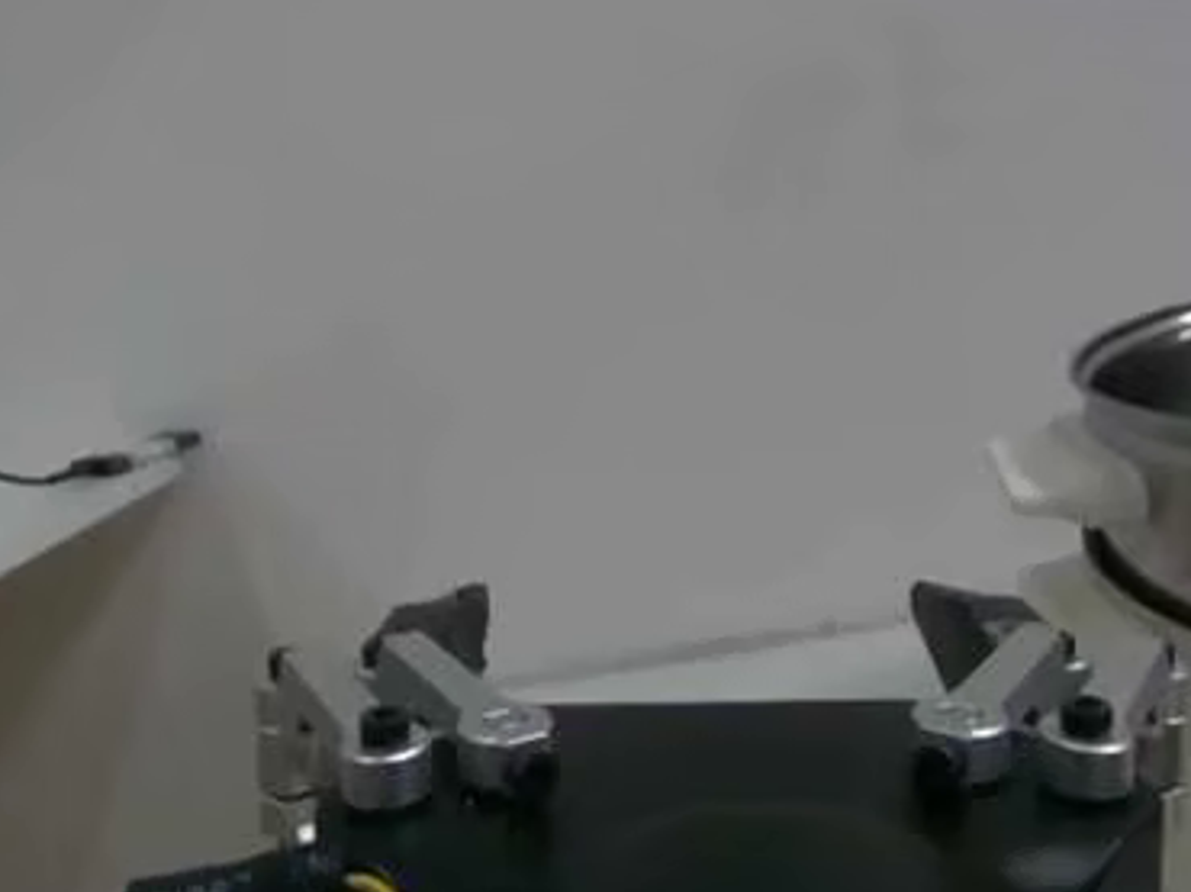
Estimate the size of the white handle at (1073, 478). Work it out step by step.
True size ≈ 4.1 cm
Edges: (1008, 500), (1124, 461)
Size in the image = √((1124 - 1008)² + (500 - 461)²) = 122 px
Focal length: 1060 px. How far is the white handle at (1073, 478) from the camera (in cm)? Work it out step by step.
Depth = focal length × true size / size in the image = 1060 × 4.1 / 122 = 35.6 cm
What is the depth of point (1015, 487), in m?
0.379
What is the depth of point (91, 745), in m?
0.757
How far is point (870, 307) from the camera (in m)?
0.694
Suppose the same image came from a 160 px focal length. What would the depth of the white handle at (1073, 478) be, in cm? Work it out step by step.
Depth = focal length × true size / size in the image = 160 × 4.1 / 122 = 5.4 cm
